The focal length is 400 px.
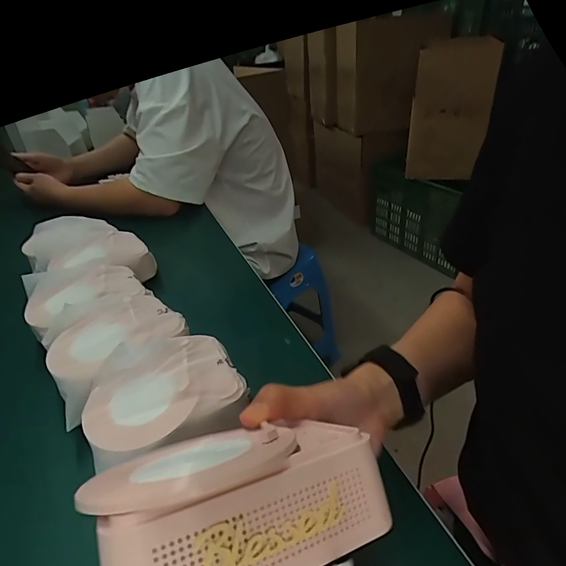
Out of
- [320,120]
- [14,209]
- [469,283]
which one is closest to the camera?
[469,283]

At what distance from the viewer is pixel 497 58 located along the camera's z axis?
1.405 meters

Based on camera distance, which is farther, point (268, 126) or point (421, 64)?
point (421, 64)

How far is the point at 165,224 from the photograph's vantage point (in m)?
0.833

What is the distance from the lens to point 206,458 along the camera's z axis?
194mm

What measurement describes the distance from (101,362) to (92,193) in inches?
21.69

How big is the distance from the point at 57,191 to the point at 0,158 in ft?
0.558

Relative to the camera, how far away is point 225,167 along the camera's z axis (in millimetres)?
875

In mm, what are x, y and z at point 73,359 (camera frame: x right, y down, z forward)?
(-207, 75, 390)

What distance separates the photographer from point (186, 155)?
0.743 m

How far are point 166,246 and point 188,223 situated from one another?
0.079m

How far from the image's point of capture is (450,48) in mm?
1407

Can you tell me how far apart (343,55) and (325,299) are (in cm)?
142.7

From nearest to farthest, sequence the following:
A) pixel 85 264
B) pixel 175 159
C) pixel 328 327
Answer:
1. pixel 85 264
2. pixel 175 159
3. pixel 328 327

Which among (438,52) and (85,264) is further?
(438,52)

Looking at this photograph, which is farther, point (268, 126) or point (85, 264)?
point (268, 126)

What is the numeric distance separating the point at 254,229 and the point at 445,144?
1.005 metres

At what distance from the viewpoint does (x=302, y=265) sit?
1.173 metres

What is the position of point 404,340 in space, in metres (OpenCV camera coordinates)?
(0.115, 0.054, 0.375)

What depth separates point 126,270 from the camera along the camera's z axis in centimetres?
53.9

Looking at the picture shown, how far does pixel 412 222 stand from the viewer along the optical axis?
192.6cm

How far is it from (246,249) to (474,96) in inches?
43.25

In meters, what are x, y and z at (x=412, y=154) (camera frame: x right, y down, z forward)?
(0.538, -0.533, 1.643)
